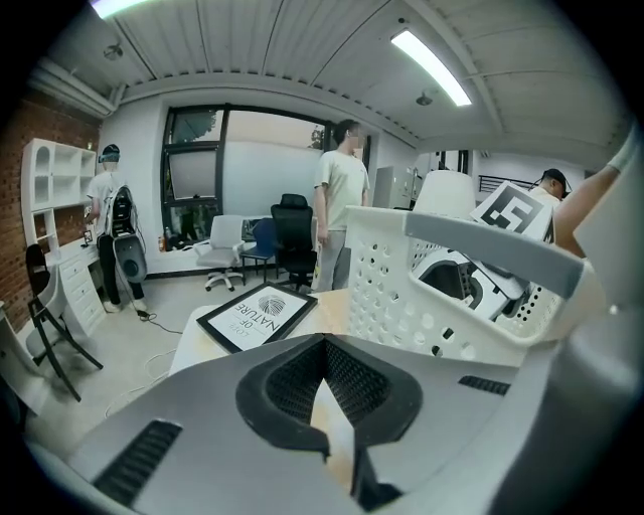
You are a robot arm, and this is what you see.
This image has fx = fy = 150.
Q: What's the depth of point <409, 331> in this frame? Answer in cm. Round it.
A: 10 centimeters
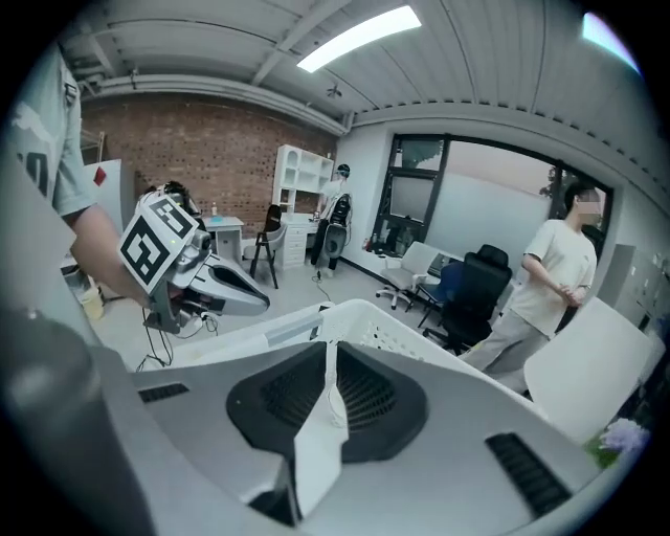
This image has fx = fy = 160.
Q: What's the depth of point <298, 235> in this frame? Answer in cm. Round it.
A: 245 centimeters
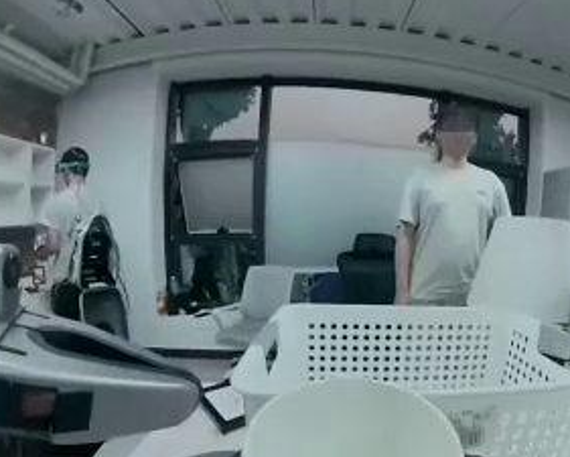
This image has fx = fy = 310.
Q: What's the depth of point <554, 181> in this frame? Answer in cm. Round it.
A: 208 centimeters
